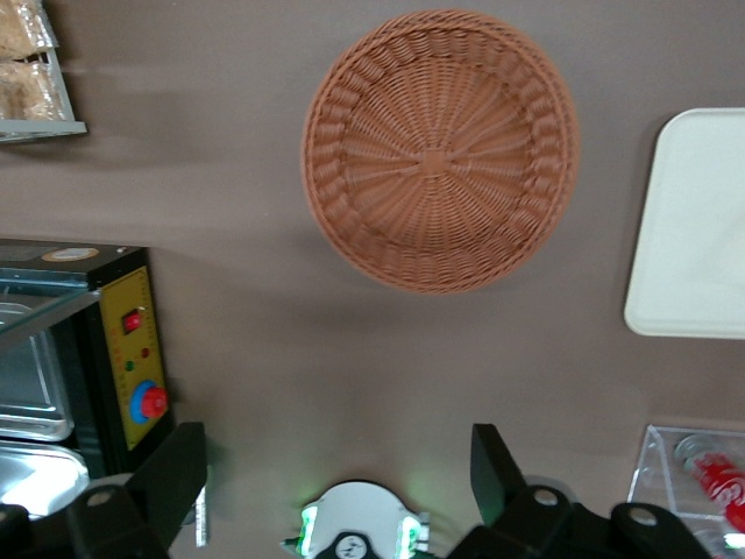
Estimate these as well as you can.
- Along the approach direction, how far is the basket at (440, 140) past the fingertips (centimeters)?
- 38.4 cm
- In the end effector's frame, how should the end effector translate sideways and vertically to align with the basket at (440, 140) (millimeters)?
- 89 mm to the right and 157 mm up
